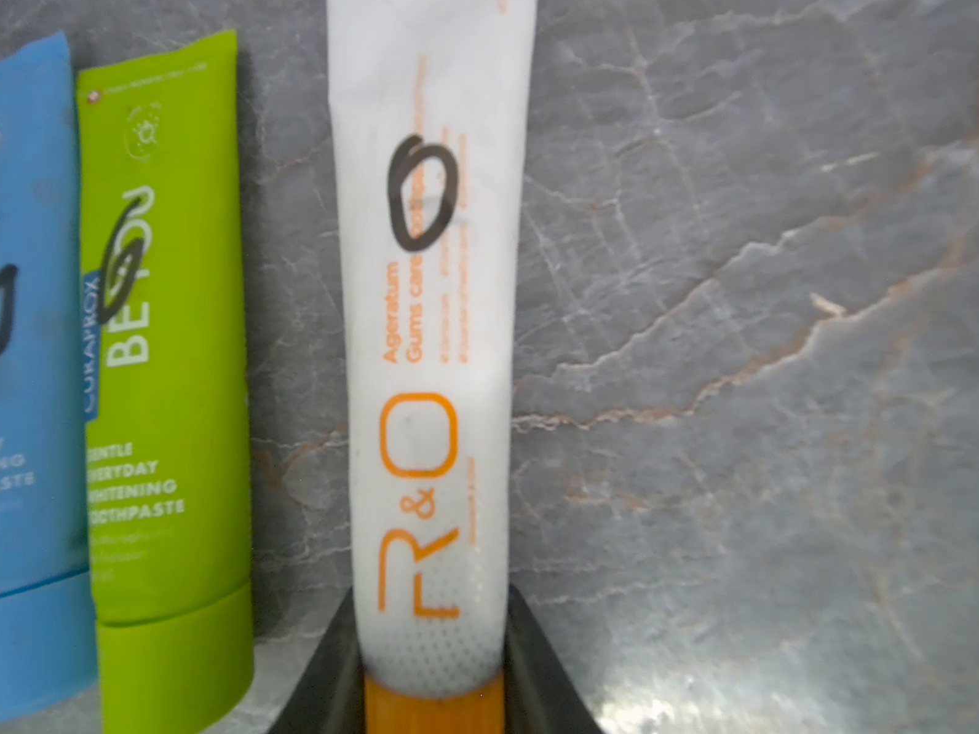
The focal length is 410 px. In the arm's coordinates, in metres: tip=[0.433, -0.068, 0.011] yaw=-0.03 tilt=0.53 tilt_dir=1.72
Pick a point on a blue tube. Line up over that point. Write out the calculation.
Blue tube: pixel (2, 112)
Going straight down, the gripper lands at: (432, 602)
Gap right in the image ≈ -0.111 m
Gap up in the image ≈ 0.114 m
Image right, in the arm's axes = (cos(yaw), sin(yaw)) = (cos(-0.03), sin(-0.03)) = (1.000, -0.030)
Image up, in the arm's axes = (-sin(yaw), cos(yaw)) = (0.030, 1.000)
Move = gap right × image right + gap up × image up = -0.111 × (1.000, -0.030) + 0.114 × (0.030, 1.000) = (-0.108, 0.117) m
New position = tip + move = (0.433, -0.068) + (-0.108, 0.117) = (0.325, 0.049) m
Distance to move = √((-0.108)² + 0.117²) = 0.159 m
Lined up to begin with (within 0.02 m)? 0.159 ≥ 0.02, so no
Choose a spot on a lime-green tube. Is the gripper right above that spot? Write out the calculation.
Lime-green tube: pixel (158, 136)
Going straight down, the gripper lands at: (432, 602)
Gap right in the image ≈ -0.065 m
Gap up in the image ≈ 0.103 m
Image right, in the arm's axes = (cos(yaw), sin(yaw)) = (cos(-0.03), sin(-0.03)) = (1.000, -0.030)
Image up, in the arm's axes = (-sin(yaw), cos(yaw)) = (0.030, 1.000)
Move = gap right × image right + gap up × image up = -0.065 × (1.000, -0.030) + 0.103 × (0.030, 1.000) = (-0.062, 0.105) m
New position = tip + move = (0.433, -0.068) + (-0.062, 0.105) = (0.371, 0.037) m
Distance to move = √((-0.062)² + 0.105²) = 0.122 m
Lined up (within 0.02 m)? 0.122 ≥ 0.02, so no
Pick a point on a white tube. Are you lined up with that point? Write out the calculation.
White tube: pixel (429, 59)
Going straight down, the gripper lands at: (432, 602)
Gap right in the image ≈ 0.002 m
Gap up in the image ≈ 0.104 m
Image right, in the arm's axes = (cos(yaw), sin(yaw)) = (cos(-0.03), sin(-0.03)) = (1.000, -0.030)
Image up, in the arm's axes = (-sin(yaw), cos(yaw)) = (0.030, 1.000)
Move = gap right × image right + gap up × image up = 0.002 × (1.000, -0.030) + 0.104 × (0.030, 1.000) = (0.005, 0.104) m
New position = tip + move = (0.433, -0.068) + (0.005, 0.104) = (0.438, 0.036) m
Distance to move = √(0.005² + 0.104²) = 0.104 m
Lined up (within 0.02 m)? 0.104 ≥ 0.02, so no
